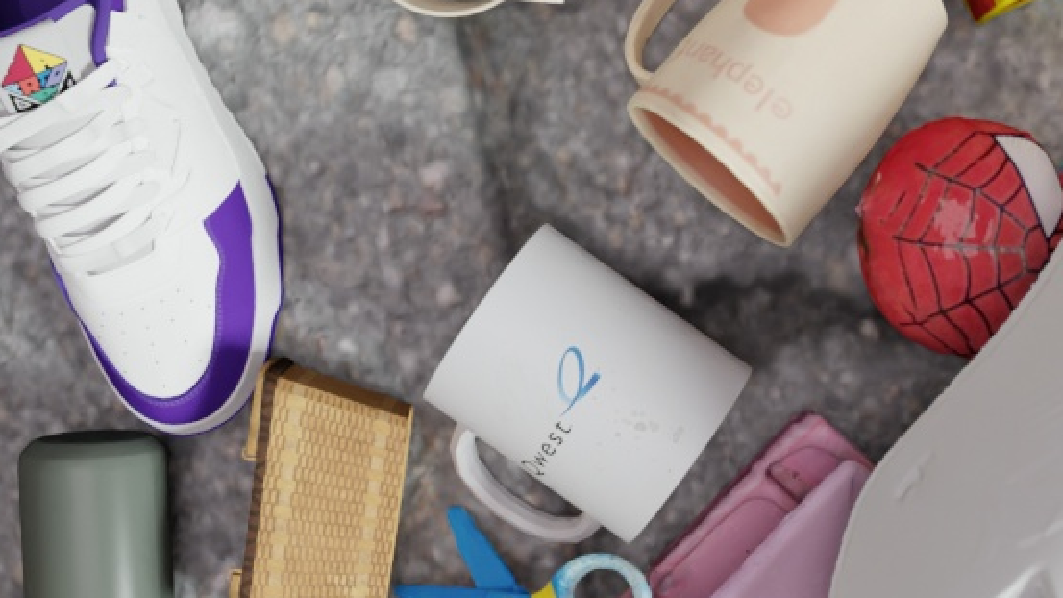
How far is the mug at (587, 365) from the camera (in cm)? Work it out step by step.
Endpoints: (463, 325), (683, 481)
True size ≈ 10.5 cm
Size in the image = √((683 - 463)² + (481 - 325)²) = 270 px
Focal length ≈ 1760 px
Depth = focal length × true size / size in the image = 1760 × 10.5 / 270 = 68.4 cm
